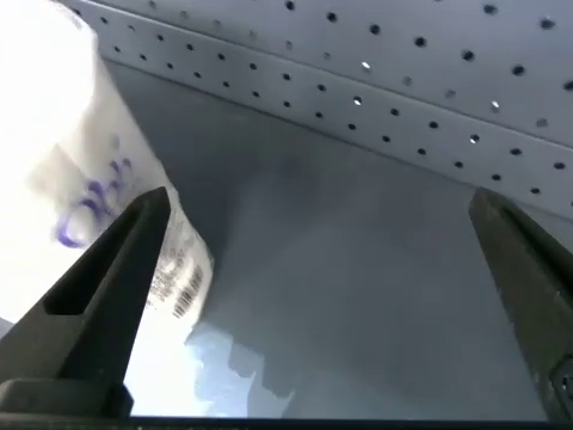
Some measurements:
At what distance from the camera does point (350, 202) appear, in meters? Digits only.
0.251
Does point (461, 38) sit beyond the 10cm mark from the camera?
yes
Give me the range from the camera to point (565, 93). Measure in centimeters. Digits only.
19.8
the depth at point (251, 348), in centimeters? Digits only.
20.3
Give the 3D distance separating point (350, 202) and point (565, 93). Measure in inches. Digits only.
4.9
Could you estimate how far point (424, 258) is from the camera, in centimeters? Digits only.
23.3
